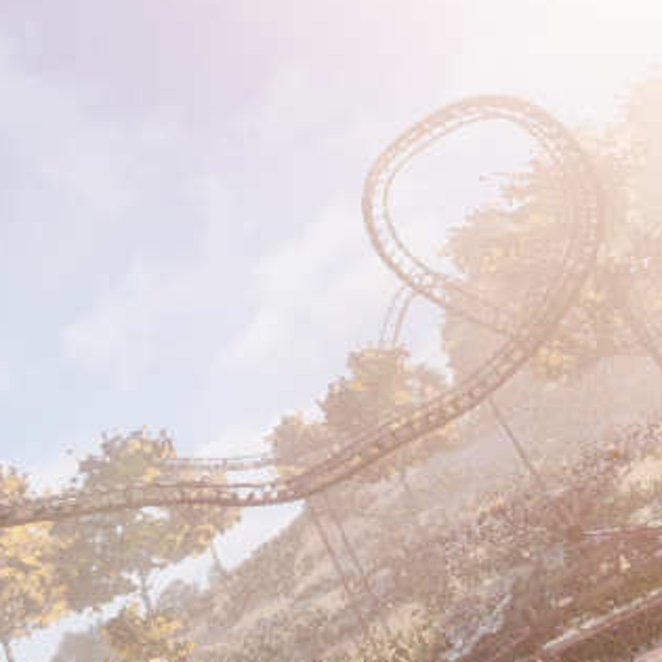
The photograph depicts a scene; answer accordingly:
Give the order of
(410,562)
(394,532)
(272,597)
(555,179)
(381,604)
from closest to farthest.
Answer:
(555,179) < (381,604) < (410,562) < (394,532) < (272,597)

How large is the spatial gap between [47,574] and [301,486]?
4308 centimetres

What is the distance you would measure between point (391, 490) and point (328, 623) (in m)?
35.0

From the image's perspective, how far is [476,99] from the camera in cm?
3539

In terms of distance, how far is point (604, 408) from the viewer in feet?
211

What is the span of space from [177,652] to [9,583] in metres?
26.9

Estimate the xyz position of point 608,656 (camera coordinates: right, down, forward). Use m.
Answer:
(6.71, 7.77, 17.07)

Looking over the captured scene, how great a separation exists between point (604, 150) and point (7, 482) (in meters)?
61.0

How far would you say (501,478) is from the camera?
6099 cm

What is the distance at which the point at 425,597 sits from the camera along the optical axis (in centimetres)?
4173

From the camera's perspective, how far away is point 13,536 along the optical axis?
66827 mm

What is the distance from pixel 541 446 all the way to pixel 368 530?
18.4m

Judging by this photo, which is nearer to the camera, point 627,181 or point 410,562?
point 627,181

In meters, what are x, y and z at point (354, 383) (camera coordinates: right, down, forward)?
(1.82, 3.87, 53.39)

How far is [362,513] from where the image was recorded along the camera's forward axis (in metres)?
73.4

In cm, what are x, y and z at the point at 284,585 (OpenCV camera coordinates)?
(-439, 2376, 6623)

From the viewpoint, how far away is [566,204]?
41359 mm

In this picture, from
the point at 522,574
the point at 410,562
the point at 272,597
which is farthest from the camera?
the point at 272,597

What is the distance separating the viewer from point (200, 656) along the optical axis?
191 feet

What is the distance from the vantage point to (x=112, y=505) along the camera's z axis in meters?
35.7

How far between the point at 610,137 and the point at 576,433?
28.9 meters

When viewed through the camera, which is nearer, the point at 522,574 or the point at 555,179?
the point at 522,574

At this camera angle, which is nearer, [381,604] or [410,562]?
[381,604]
